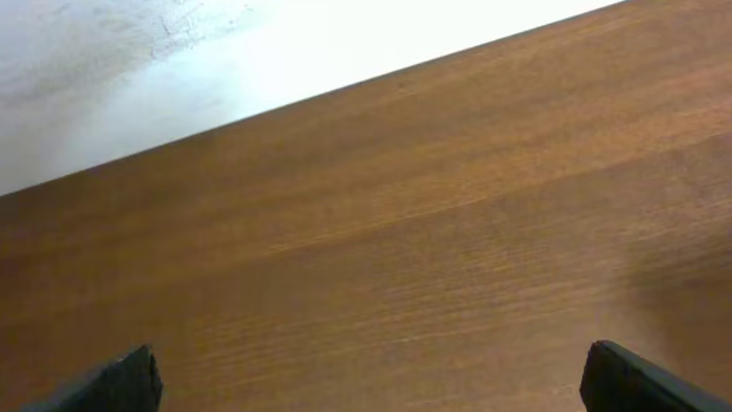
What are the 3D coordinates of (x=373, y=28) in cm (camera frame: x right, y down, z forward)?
(0.7, -15.1, 38.4)

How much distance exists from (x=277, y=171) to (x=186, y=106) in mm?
107

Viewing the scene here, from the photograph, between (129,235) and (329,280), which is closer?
(329,280)

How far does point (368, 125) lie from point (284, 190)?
0.334ft

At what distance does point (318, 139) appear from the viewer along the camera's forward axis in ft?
1.455

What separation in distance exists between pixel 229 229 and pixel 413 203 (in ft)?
0.592

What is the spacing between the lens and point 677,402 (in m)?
0.066

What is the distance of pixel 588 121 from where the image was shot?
38.5cm

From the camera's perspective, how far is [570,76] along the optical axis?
40.0 cm

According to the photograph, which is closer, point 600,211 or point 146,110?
point 600,211

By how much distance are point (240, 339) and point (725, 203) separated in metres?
0.416

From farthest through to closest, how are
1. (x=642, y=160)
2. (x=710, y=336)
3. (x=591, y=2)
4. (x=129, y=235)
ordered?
(x=129, y=235) > (x=591, y=2) > (x=642, y=160) > (x=710, y=336)

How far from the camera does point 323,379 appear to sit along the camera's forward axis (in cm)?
37.8

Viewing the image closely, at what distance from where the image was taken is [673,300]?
0.332 meters

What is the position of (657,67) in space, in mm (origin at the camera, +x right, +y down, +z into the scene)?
(254, -121, 384)

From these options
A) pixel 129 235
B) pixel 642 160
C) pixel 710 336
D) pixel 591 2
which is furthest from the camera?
pixel 129 235

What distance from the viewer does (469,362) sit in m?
0.354

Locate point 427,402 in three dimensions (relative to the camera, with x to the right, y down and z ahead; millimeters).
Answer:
(49, 156, 353)

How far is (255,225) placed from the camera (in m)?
0.434

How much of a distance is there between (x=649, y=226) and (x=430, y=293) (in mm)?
182

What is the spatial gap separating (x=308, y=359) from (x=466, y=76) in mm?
294

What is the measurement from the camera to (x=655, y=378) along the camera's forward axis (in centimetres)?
7.3

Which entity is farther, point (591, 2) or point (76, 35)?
point (591, 2)
